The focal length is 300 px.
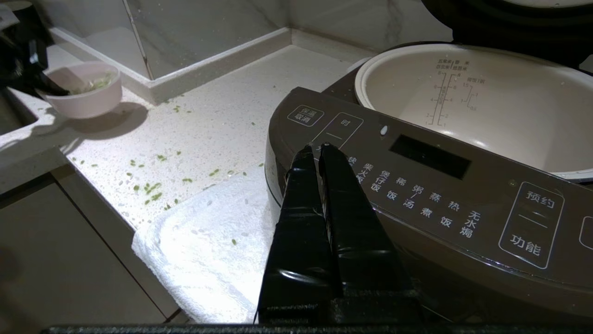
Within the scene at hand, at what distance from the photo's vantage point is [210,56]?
64.5 cm

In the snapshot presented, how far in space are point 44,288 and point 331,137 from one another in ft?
2.45

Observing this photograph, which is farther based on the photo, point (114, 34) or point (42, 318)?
point (42, 318)

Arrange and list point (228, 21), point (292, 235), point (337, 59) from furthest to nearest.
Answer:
point (337, 59)
point (228, 21)
point (292, 235)

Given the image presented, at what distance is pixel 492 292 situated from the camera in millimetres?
128

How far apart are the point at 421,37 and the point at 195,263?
0.60m

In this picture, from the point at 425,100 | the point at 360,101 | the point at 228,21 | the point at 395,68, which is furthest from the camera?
the point at 228,21

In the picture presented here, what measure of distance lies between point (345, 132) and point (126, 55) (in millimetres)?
567

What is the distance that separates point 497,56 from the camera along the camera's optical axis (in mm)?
345

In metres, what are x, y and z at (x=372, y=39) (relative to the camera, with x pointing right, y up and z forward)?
(0.166, 0.303, 0.681)

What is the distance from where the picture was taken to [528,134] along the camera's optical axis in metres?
0.35

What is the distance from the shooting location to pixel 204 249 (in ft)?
1.14

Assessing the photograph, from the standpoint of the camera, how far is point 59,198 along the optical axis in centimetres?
55.0

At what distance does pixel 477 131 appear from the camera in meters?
0.40

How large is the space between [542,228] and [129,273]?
2.897 ft

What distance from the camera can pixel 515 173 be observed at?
0.16m

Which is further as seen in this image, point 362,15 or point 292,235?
point 362,15

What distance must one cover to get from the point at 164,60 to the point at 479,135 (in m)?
0.55

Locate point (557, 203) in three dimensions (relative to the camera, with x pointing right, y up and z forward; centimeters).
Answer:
(12.8, -1.6, 14.7)

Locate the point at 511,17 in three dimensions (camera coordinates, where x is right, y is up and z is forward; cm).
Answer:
(23.4, 17.0, 32.6)

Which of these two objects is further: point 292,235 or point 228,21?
point 228,21

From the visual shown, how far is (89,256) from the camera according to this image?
0.66 meters

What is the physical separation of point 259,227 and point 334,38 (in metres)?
0.56
